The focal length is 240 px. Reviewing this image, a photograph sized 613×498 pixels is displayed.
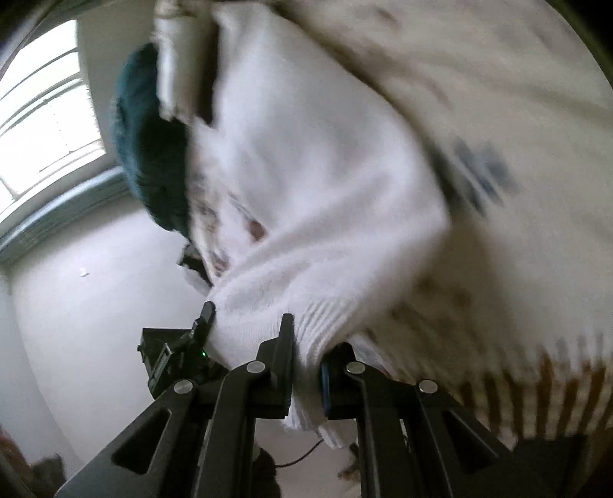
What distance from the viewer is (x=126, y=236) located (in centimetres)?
186.8

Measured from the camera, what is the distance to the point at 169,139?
570 mm

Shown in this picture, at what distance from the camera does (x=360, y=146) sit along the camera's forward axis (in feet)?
0.54

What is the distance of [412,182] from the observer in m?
0.13

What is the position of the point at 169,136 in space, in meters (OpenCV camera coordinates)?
(-0.421, -0.392, 0.564)

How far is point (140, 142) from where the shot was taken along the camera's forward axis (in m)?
0.51

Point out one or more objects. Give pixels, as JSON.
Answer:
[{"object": "bright window", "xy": [46, 126]}, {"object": "dark teal cloth", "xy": [149, 161]}]

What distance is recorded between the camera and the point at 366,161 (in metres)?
0.16

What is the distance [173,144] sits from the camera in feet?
1.94

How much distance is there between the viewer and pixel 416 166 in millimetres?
132

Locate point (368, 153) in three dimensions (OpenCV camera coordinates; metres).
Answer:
(0.049, -0.083, 0.160)
